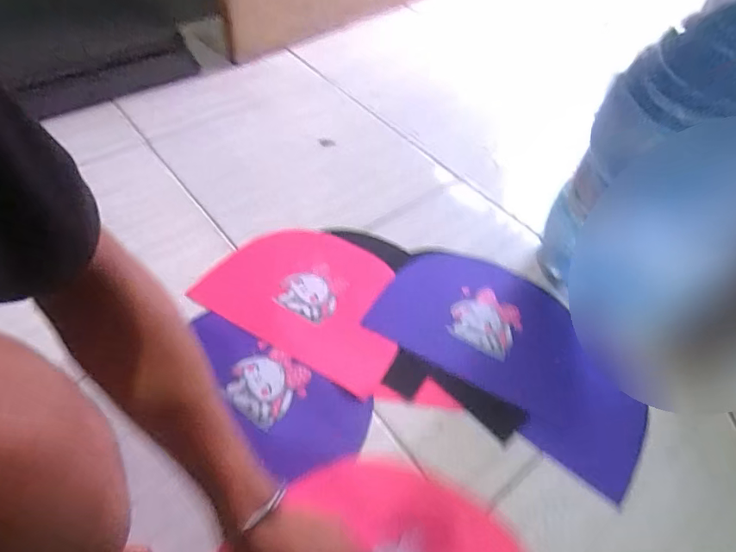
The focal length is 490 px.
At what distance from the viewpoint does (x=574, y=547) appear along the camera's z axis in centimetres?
50.0

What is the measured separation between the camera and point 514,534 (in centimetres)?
50.2

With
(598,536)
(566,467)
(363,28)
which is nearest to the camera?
(598,536)

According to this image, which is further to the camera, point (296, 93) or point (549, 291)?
point (296, 93)

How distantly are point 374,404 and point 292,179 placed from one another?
442 millimetres

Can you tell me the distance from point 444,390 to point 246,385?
0.241 metres

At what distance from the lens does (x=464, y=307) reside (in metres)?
0.691

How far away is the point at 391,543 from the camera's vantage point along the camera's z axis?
49.4 cm

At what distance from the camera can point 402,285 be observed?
29.92 inches

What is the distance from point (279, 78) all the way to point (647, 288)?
0.794 metres

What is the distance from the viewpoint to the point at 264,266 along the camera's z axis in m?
0.713

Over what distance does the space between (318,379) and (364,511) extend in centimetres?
15.9

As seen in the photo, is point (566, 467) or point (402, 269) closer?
point (566, 467)

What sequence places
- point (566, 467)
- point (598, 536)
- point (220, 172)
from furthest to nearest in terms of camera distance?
point (220, 172) → point (566, 467) → point (598, 536)

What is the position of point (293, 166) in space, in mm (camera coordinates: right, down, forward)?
(-133, -195, 880)

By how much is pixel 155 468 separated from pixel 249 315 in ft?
0.733

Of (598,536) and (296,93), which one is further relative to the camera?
(296,93)

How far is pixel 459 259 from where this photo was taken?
2.458 ft

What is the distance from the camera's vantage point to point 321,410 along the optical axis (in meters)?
0.581

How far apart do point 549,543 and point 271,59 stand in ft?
3.370

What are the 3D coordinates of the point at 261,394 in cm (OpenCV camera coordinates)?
(-12.7, 14.2, 58.9)

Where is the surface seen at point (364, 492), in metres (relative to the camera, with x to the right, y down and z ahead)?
(-0.003, 0.231, 0.526)

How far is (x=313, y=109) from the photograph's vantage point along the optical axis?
0.972 metres
